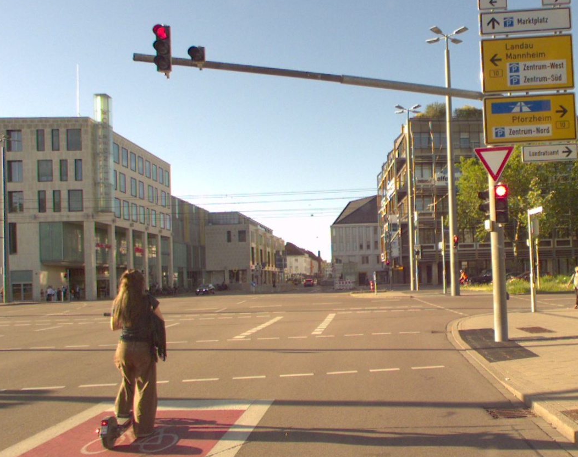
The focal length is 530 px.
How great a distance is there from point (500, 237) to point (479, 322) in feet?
180

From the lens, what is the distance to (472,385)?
672 cm

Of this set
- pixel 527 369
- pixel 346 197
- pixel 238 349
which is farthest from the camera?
pixel 346 197

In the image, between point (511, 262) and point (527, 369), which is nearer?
point (527, 369)

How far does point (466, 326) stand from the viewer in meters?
13.6

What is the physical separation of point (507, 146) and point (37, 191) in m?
65.3

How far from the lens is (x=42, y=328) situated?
1817 centimetres

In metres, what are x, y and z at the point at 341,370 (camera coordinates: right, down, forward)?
(0.88, 2.20, 8.18)

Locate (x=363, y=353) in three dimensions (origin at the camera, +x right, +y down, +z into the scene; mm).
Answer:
(1457, 2319, 9759)

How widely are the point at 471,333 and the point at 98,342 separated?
8.91 m

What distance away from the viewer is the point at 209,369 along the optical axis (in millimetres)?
8968

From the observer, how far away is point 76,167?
223 ft

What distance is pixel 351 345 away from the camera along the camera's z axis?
10.9 meters

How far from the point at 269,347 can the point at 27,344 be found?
19.9 ft

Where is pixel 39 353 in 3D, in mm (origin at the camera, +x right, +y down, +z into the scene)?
(-4968, 2577, 11794)

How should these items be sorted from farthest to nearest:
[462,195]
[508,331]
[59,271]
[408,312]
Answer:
[59,271], [462,195], [408,312], [508,331]

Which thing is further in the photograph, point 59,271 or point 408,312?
point 59,271

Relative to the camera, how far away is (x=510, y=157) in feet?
36.1

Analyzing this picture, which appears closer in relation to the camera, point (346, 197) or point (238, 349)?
point (238, 349)

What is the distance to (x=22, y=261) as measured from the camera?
66.6 metres

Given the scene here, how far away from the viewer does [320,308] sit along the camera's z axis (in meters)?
23.3

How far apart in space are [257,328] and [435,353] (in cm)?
699

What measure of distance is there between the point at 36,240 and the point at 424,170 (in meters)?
46.3
